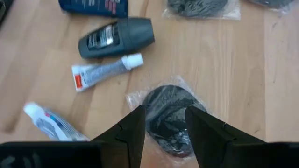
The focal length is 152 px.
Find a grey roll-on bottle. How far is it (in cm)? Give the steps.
Pixel: (117, 36)
Edge pixels: (78, 48), (152, 28)
Span in the image = √((152 − 78)² + (48 − 28)²) = 77 px
Real span ≈ 10.4 cm
Depth = focal length × real span / span in the image = 152 × 10.4 / 77 = 20.5 cm
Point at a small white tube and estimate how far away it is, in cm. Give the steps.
Pixel: (105, 71)
Edge pixels: (73, 79), (139, 66)
Span in the image = √((139 − 73)² + (79 − 66)²) = 67 px
Real span ≈ 9.1 cm
Depth = focal length × real span / span in the image = 152 × 9.1 / 67 = 20.6 cm
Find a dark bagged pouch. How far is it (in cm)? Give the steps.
Pixel: (169, 118)
Edge pixels: (161, 146), (181, 87)
Span in the image = √((181 − 161)² + (146 − 87)²) = 62 px
Real span ≈ 7.8 cm
Depth = focal length × real span / span in the image = 152 × 7.8 / 62 = 19.1 cm
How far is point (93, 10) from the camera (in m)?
0.232
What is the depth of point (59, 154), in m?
0.035
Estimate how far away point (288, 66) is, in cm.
21.5
